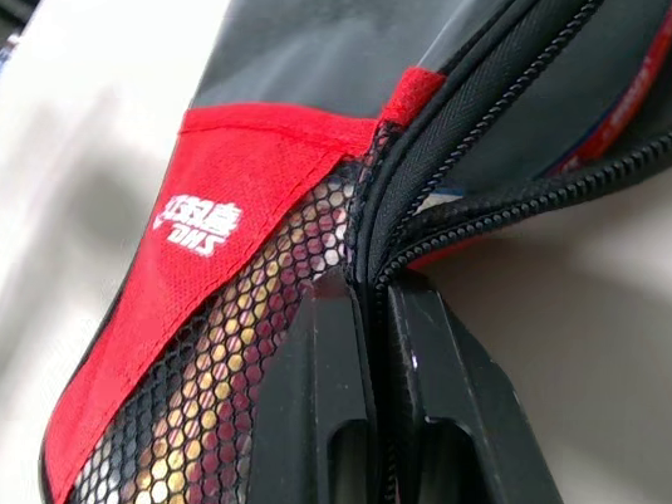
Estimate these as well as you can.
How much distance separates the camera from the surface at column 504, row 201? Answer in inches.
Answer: 3.3
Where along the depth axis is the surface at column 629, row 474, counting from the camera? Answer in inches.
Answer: 3.7
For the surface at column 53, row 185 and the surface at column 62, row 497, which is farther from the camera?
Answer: surface at column 53, row 185
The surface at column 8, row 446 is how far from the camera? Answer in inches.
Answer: 9.0
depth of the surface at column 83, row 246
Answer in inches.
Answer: 10.2
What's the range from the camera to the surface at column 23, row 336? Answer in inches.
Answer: 10.4
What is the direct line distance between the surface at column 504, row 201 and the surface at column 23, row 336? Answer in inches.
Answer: 10.7
